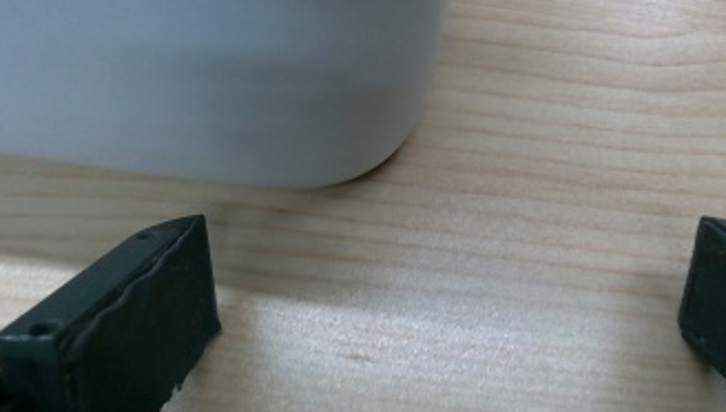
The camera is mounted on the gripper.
1. Estimate the true distance between the tray seen at (191, 58) and the spot at (169, 178). (Unit: mm) Leave out the unit.
47
2. Compute the depth of the spot at (142, 266) in camera coordinates. (Unit: mm) Leave out the unit.
69
3. Figure out whether the spot at (169, 178) or the spot at (156, 266) is nearer the camera.
spot at (156, 266)
4. i need the depth for the tray seen at (191, 58)
(Unit: mm) Leave out the unit.
75
5. Give me the range from the camera to the spot at (481, 114). (Unit: mm) Leave out the unit.
116
6. Looking at this photo, what's the depth of the spot at (375, 238)? (Unit: mm) Leave out the unit.
104
